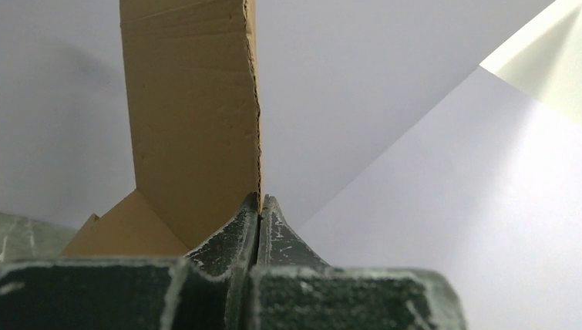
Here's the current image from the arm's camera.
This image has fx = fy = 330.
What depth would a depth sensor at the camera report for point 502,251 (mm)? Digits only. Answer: 711
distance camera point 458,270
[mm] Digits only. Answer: 739
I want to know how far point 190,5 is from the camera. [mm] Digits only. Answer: 183
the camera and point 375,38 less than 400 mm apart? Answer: no
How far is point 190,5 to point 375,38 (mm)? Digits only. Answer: 544
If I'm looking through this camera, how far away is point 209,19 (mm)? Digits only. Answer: 172
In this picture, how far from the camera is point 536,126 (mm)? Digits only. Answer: 769
